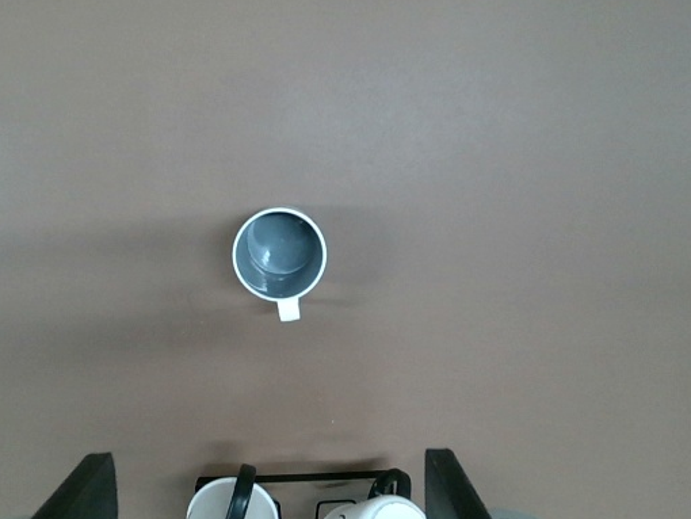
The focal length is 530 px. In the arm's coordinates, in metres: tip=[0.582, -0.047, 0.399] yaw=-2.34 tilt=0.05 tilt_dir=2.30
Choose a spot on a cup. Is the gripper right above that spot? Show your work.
Cup: at (279, 247)
Going straight down, the gripper lands at: (292, 264)
Error right in the picture ≈ -0.014 m
Error up in the picture ≈ 0.019 m
Picture right, in the arm's axes = (cos(yaw), sin(yaw)) = (cos(-2.34), sin(-2.34)) = (-0.696, -0.718)
Picture up, in the arm's axes = (-sin(yaw), cos(yaw)) = (0.718, -0.696)
Move = error right * picture right + error up * picture up = -0.014 * (-0.696, -0.718) + 0.019 * (0.718, -0.696) = (0.023, -0.003) m
Target = tip + move = (0.582, -0.047) + (0.023, -0.003) = (0.605, -0.050) m
Length of the move = sqrt(0.023^2 + (-0.003)^2) = 0.023 m
Lined up (within 0.02 m)? 0.023 >= 0.02, so no
